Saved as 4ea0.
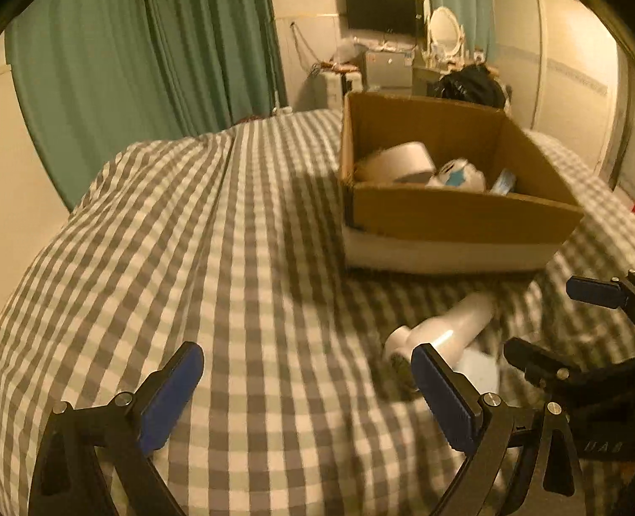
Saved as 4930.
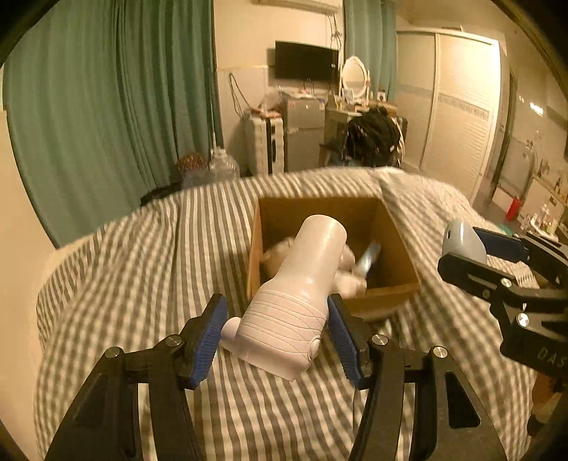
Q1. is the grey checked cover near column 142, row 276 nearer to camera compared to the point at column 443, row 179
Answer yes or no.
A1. yes

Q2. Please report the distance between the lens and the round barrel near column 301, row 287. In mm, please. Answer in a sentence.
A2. The camera sees the round barrel near column 301, row 287 at a depth of 109 mm.

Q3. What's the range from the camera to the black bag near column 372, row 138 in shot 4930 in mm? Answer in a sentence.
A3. Looking through the camera, the black bag near column 372, row 138 in shot 4930 is about 1244 mm away.

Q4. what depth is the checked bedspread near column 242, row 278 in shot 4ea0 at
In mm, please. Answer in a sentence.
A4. The range from the camera to the checked bedspread near column 242, row 278 in shot 4ea0 is 179 mm.

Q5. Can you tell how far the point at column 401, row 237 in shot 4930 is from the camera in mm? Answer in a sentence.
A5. The camera is separated from the point at column 401, row 237 in shot 4930 by 288 mm.

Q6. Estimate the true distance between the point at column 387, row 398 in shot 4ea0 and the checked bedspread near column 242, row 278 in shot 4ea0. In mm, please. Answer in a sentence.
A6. Going straight from the point at column 387, row 398 in shot 4ea0 to the checked bedspread near column 242, row 278 in shot 4ea0 covers 132 mm.

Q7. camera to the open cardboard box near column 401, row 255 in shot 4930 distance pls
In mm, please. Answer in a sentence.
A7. The range from the camera to the open cardboard box near column 401, row 255 in shot 4930 is 285 mm.

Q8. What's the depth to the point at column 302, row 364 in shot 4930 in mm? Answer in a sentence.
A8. Looking through the camera, the point at column 302, row 364 in shot 4930 is about 91 mm away.

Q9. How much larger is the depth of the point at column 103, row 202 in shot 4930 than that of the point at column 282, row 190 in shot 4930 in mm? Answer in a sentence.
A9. The offset in depth of the point at column 103, row 202 in shot 4930 relative to the point at column 282, row 190 in shot 4930 is 458 mm.

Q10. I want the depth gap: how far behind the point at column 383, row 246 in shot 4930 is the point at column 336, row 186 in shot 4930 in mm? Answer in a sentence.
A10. Relative to the camera, the point at column 336, row 186 in shot 4930 is deeper than the point at column 383, row 246 in shot 4930 by 180 mm.

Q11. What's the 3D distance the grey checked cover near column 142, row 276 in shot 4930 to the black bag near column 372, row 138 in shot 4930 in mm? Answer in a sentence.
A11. From the grey checked cover near column 142, row 276 in shot 4930 to the black bag near column 372, row 138 in shot 4930 it is 1493 mm.

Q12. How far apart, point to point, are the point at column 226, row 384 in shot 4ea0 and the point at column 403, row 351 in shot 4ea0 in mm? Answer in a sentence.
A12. The vector from the point at column 226, row 384 in shot 4ea0 to the point at column 403, row 351 in shot 4ea0 has a length of 110 mm.

